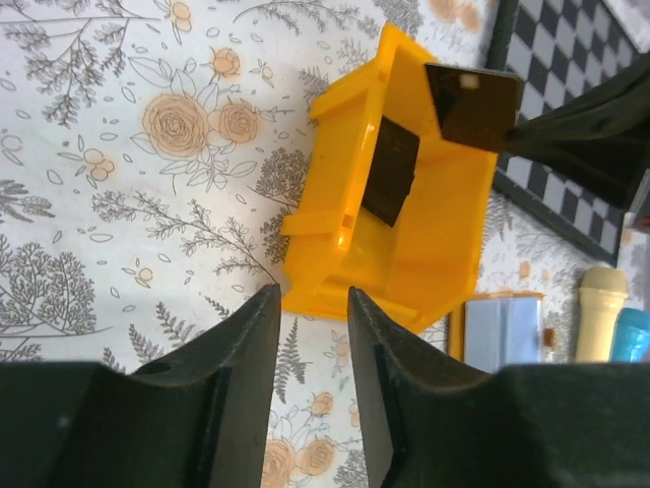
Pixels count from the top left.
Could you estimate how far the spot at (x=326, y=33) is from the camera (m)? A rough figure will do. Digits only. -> 0.30
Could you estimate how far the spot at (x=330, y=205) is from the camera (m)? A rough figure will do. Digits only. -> 0.25
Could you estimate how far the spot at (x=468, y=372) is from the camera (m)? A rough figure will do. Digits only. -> 0.07
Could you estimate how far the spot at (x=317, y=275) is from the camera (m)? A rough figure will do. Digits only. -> 0.23
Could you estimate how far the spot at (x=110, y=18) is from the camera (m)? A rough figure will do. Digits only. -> 0.22
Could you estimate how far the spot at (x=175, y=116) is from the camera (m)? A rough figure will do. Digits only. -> 0.24
